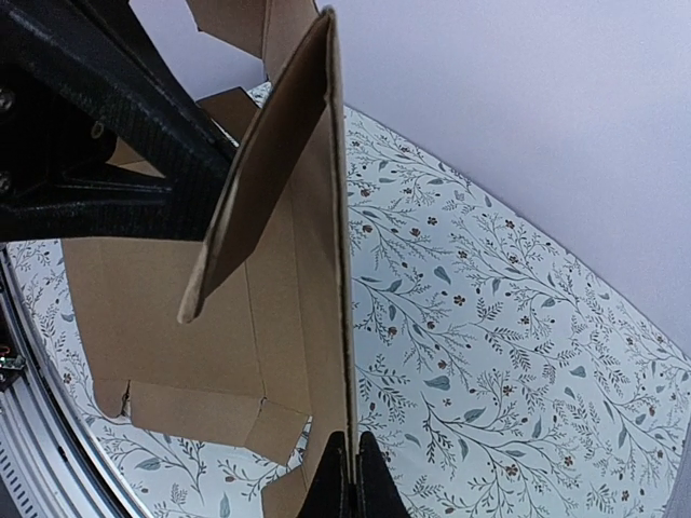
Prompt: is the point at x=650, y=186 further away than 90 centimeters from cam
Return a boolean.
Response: False

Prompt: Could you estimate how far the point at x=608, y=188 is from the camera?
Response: 45.8 centimeters

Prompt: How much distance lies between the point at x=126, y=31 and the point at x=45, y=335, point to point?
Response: 52.4 centimeters

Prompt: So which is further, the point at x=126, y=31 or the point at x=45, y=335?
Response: The point at x=45, y=335

